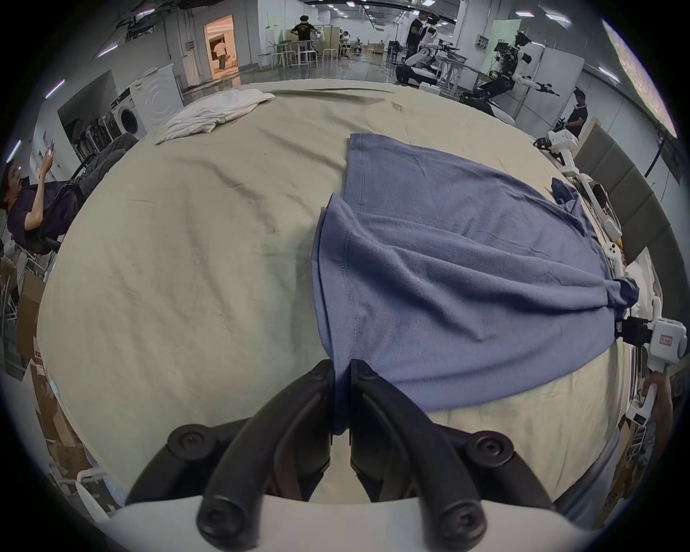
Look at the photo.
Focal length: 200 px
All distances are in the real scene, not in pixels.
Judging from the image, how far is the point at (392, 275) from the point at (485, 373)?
0.109 m.

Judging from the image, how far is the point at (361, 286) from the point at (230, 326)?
0.102 m.

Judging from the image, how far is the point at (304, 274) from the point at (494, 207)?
0.252 m.

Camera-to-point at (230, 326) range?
0.133 m.

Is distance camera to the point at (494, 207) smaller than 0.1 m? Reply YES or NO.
NO.

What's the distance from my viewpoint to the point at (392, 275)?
0.140 m.

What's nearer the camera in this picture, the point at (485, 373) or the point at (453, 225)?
The point at (485, 373).

